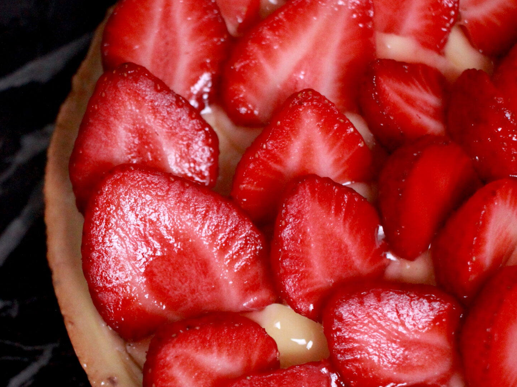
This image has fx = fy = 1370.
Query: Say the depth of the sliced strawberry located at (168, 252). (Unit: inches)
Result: 11.6 inches, roughly.
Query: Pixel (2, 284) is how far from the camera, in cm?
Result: 36.9 centimetres or so.
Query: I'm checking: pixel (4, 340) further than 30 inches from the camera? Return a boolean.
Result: false
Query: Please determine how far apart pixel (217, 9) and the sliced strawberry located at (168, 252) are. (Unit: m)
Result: 0.063 metres
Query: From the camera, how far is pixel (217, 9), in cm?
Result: Estimated at 32.1 centimetres.
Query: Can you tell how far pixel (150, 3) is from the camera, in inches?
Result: About 12.5 inches.
